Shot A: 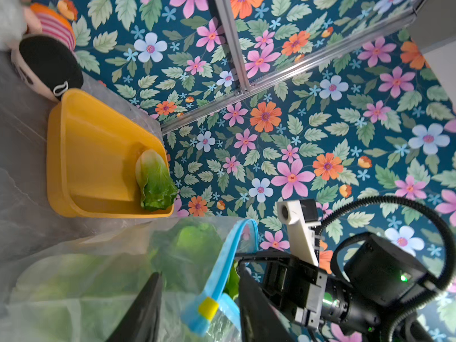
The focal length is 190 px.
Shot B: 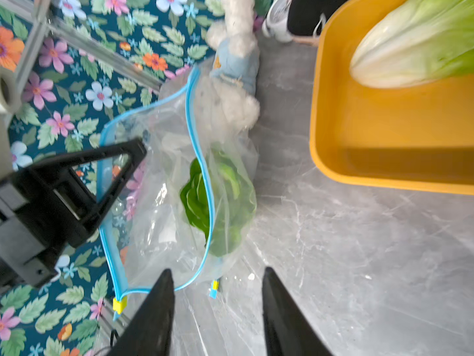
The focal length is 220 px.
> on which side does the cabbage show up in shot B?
Right
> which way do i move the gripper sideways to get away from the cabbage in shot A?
Right
